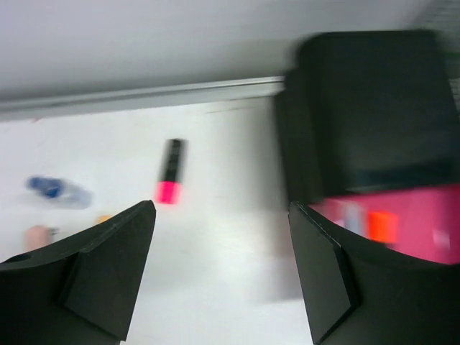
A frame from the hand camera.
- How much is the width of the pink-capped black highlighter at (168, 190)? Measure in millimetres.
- 28 mm or so.
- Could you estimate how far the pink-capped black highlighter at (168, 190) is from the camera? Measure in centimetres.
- Close to 42.7 cm.
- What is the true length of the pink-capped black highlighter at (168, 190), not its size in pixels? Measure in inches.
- Around 4.1 in, longest side.
